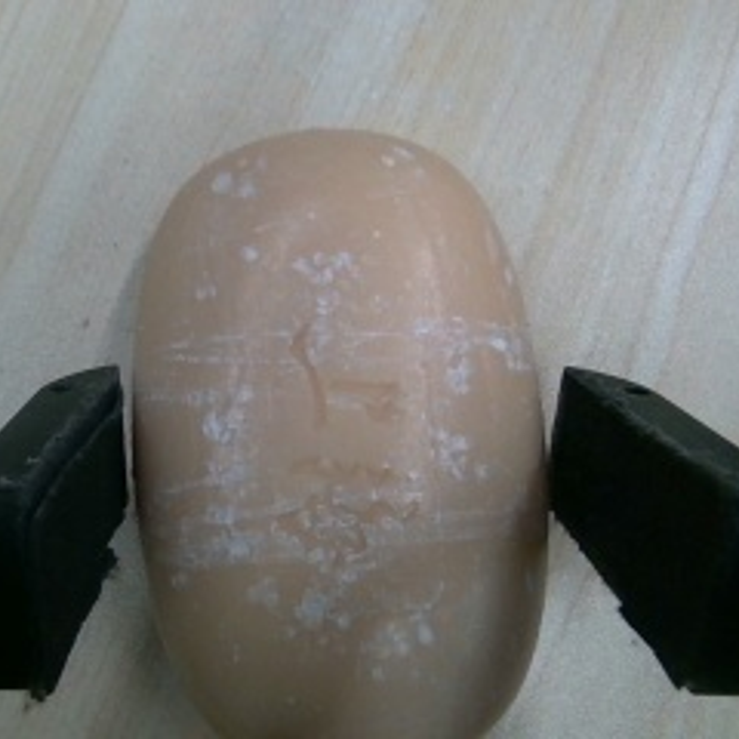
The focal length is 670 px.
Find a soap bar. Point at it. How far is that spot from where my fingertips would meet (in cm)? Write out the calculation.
Where the fingertips would meet: at (337, 414), depth ≈ 11.4 cm
Soap bar: at (337, 429), depth ≈ 7.4 cm
Ahead = object depth − fingertip depth = 7.4 − 11.4 = -4.0 cm
Right of the fingertips ≈ -0.3 cm
Down from the fingertips ≈ -0.1 cm
Distance = √(ahead² + right² + down²) = √((-4.0)² + (-0.3)² + (-0.1)²) = 4.0 cm
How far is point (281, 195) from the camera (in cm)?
8.2
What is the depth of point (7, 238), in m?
0.117
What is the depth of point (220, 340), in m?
0.078
